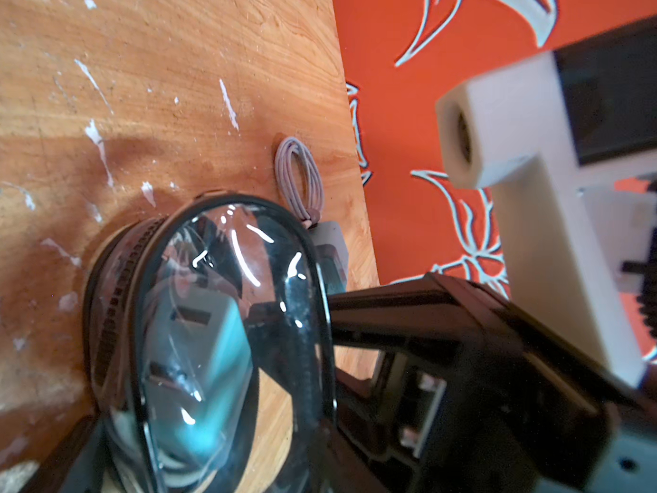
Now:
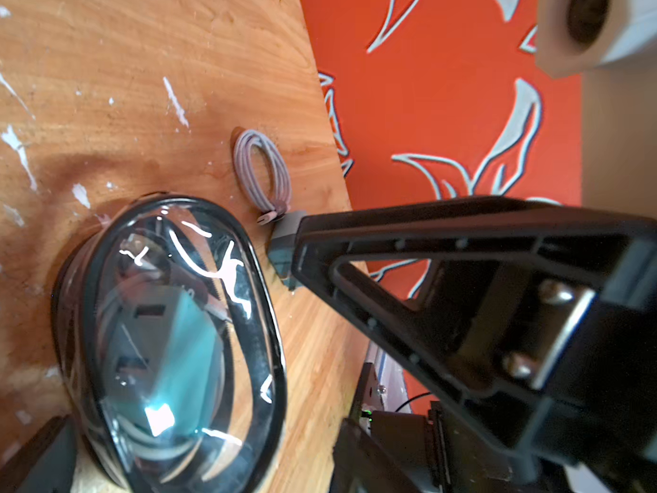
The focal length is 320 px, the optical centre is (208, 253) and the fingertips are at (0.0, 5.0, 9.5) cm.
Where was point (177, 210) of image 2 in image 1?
[242, 212]
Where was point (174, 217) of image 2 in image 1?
[239, 220]
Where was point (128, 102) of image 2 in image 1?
[190, 102]
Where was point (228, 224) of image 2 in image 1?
[293, 232]
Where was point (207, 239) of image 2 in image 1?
[267, 248]
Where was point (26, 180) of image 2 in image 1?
[104, 176]
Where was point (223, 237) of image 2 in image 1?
[287, 247]
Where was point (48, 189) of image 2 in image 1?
[122, 186]
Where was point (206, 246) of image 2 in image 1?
[265, 255]
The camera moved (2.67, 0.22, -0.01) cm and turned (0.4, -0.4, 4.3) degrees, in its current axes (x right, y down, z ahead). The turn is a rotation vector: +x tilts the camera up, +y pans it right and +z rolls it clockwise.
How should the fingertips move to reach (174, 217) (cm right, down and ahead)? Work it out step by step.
Same point in image 1: (239, 220)
Lens distortion: small
Corrected for the turn = (239, 220) rotated by (-0.4, 0.4, -4.3) degrees = (239, 220)
Disparity in x = 239 − 174 = 65 px
Pixels from centre = 239 − 208 = 31 px
Depth = (focal length × move right − pixels from centre × move ahead) ÷ disparity = (320 × 2.67 − 31 × (-0.01)) ÷ 65 = (854.4 − (-0.31)) ÷ 65 = 854.71 ÷ 65 = 13.1 cm
Right of the camera = (x − centre x) × depth ÷ focal length = (174 − 208) × 13.1 ÷ 320 = -1.4 cm
Down from the camera = (y − centre y) × depth ÷ focal length = (217 − 253) × 13.1 ÷ 320 = -1.5 cm
Offset = (right, down, depth) − fingertips = (-1.4, -1.5, 13.1) − (0.0, 5.0, 9.5) = (-1.4, -6.5, 3.6) cm
Is that point where the fingertips would close? no
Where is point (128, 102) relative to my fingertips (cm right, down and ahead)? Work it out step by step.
Same point in image 1: (190, 102)
Lens distortion: small
Corrected for the turn = (190, 102) rotated by (-0.4, 0.4, -4.3) degrees = (181, 106)
Disparity in x = 181 − 128 = 53 px
Pixels from centre = 181 − 208 = -27 px
Depth = (focal length × move right − pixels from centre × move ahead) ÷ disparity = (320 × 2.67 − (-27) × (-0.01)) ÷ 53 = (854.4 − 0.27) ÷ 53 = 854.13 ÷ 53 = 16.1 cm
Right of the camera ≈ -4.1 cm
Down from the camera ≈ -7.1 cm
Offset = (right, down, depth) − fingertips = (-4.1, -7.1, 16.1) − (0.0, 5.0, 9.5) = (-4.1, -12.1, 6.6) cm
Is that point where the fingertips would close? no
